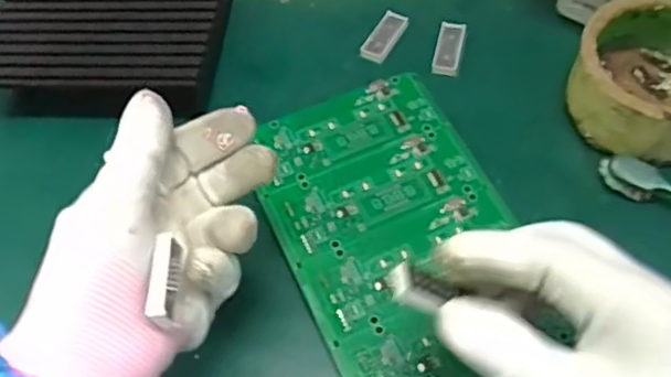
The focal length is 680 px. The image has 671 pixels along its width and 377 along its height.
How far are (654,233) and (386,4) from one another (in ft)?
0.71

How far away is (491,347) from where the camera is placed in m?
0.25

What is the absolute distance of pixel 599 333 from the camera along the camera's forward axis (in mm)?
239

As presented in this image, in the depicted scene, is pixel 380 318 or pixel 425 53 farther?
pixel 425 53

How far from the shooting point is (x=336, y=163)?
0.38 metres

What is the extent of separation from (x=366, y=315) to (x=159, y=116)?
5.48 inches

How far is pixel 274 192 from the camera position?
1.231 ft

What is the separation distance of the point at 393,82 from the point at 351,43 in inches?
1.60

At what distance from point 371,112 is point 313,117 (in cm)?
3.4

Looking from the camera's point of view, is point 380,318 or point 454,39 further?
point 454,39

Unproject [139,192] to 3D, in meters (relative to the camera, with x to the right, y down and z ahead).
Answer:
(-0.078, 0.002, 0.272)

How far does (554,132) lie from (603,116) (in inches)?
1.33

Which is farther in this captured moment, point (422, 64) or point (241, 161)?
point (422, 64)

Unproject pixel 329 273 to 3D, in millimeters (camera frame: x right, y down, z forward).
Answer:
(-3, 44, 349)

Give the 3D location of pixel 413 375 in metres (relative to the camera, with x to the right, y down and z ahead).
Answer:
(0.037, 0.089, 0.322)

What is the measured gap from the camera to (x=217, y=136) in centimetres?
30.6

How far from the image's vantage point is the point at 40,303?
10.17 inches

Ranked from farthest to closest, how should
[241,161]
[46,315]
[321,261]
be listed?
[321,261] > [241,161] > [46,315]

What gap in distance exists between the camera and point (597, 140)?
0.37 meters

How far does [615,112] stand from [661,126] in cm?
2.3

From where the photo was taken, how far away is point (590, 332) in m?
0.24

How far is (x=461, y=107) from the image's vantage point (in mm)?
401

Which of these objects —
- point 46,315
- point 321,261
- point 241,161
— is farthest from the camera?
point 321,261
